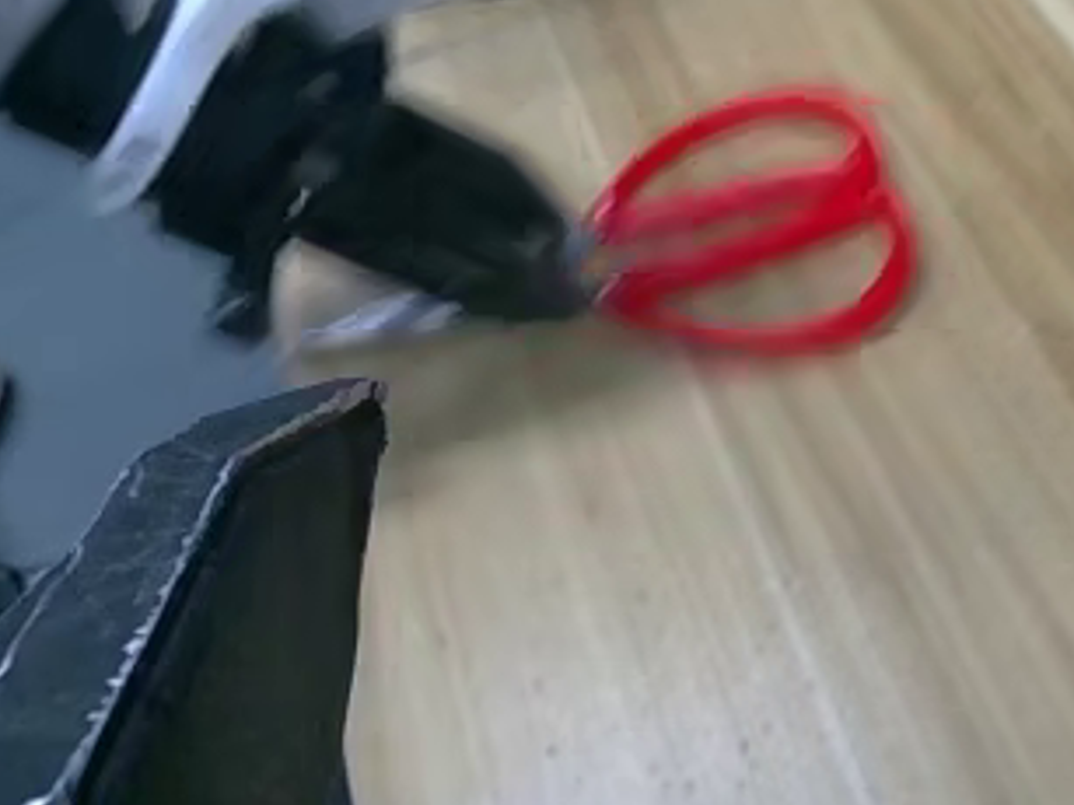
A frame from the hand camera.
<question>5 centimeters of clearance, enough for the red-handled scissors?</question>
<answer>No</answer>
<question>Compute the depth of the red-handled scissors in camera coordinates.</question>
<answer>35.0 centimeters</answer>
